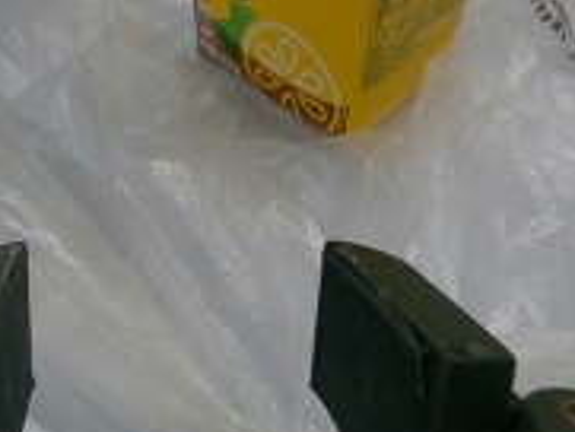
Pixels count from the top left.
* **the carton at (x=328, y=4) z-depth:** 17.0 centimeters
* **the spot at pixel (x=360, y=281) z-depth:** 9.4 centimeters
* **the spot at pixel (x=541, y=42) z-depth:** 21.5 centimeters
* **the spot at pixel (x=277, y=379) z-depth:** 16.1 centimeters
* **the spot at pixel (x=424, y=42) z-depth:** 19.2 centimeters
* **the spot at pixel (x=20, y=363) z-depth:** 8.9 centimeters
